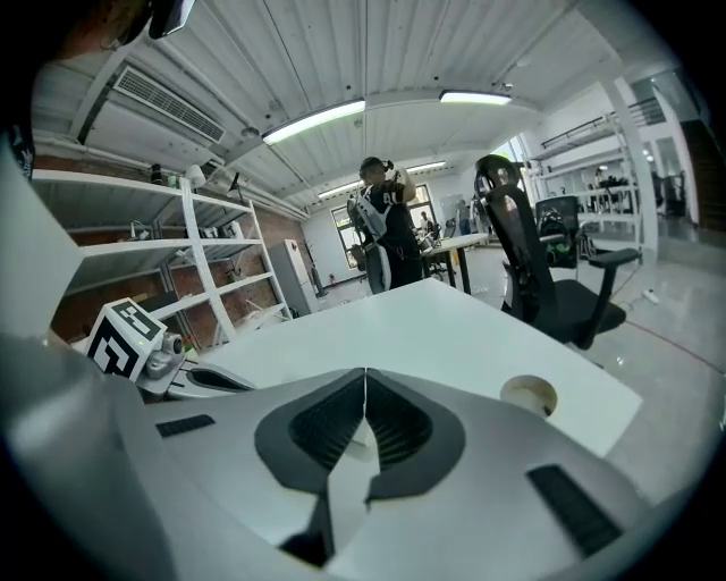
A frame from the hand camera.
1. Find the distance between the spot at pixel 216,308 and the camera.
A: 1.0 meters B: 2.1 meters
A: 1.0 meters
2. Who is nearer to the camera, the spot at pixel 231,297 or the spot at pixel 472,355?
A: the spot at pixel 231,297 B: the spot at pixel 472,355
B: the spot at pixel 472,355
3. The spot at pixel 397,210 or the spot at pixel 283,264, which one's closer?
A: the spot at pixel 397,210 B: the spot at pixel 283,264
A: the spot at pixel 397,210
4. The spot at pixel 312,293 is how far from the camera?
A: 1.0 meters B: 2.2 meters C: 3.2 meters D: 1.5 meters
C: 3.2 meters
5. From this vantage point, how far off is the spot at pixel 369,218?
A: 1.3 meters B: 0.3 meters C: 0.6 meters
A: 1.3 meters
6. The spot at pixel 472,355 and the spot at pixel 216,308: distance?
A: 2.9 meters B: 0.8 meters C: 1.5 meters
C: 1.5 meters
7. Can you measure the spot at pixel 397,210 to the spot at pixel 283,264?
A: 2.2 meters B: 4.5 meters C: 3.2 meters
A: 2.2 meters
